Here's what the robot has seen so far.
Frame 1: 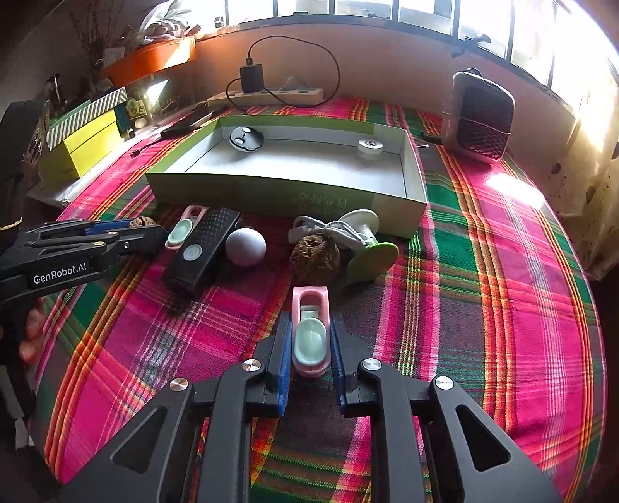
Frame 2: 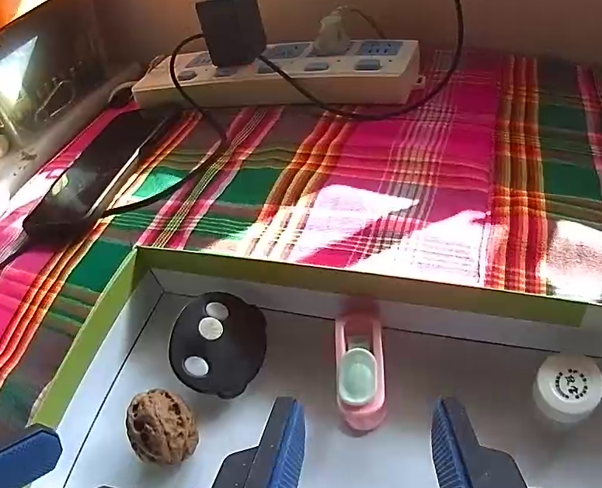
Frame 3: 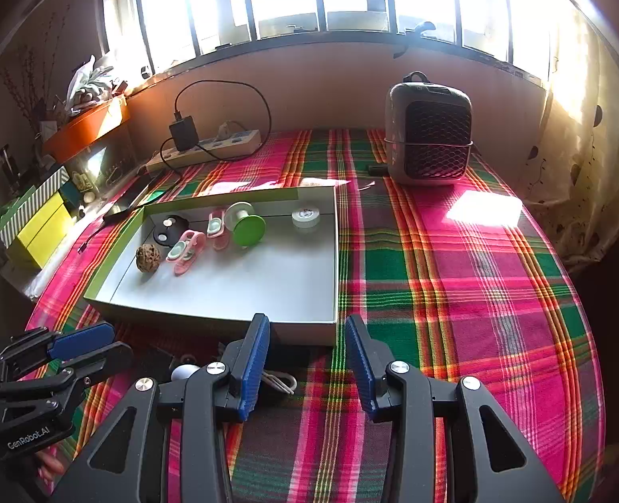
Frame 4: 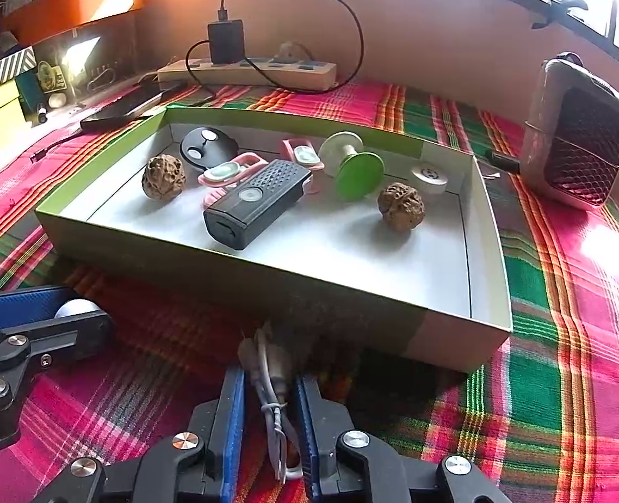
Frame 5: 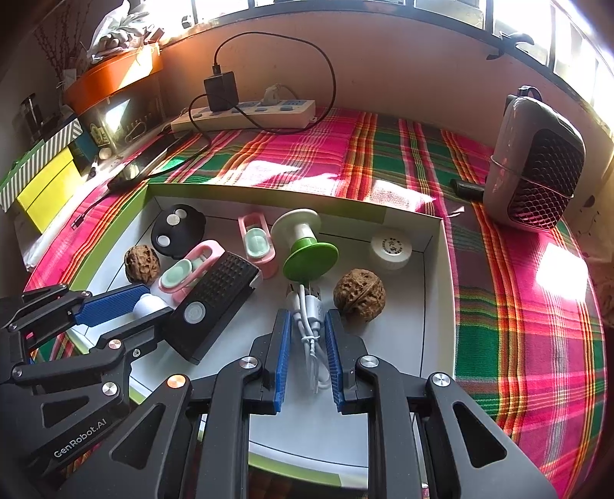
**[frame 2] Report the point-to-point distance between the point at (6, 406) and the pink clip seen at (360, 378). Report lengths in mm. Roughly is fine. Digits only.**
201

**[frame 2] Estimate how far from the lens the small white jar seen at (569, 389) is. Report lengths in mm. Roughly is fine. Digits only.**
146

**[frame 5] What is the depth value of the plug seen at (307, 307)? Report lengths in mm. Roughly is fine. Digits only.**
125

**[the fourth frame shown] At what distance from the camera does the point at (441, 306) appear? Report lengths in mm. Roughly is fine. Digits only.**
158

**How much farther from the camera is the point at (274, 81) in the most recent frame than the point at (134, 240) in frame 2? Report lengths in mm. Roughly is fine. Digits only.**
64

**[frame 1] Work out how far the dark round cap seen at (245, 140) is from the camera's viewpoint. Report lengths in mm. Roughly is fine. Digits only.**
247

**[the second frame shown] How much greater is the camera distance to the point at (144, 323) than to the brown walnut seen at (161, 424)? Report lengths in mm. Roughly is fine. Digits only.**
68

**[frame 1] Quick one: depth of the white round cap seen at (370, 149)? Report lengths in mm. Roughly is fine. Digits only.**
224

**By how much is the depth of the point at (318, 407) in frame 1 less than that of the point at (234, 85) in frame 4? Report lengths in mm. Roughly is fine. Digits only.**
309

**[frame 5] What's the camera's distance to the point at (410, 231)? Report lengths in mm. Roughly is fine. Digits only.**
144

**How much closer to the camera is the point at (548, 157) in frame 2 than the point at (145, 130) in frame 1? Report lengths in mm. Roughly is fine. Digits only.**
134

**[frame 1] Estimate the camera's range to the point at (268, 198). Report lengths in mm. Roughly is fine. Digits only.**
171

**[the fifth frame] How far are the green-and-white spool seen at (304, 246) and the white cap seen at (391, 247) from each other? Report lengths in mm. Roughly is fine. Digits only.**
53

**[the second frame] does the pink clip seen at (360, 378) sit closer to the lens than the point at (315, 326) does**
yes

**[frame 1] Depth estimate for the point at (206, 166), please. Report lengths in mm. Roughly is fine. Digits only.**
240

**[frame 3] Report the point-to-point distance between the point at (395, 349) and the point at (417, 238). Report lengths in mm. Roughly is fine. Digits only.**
117

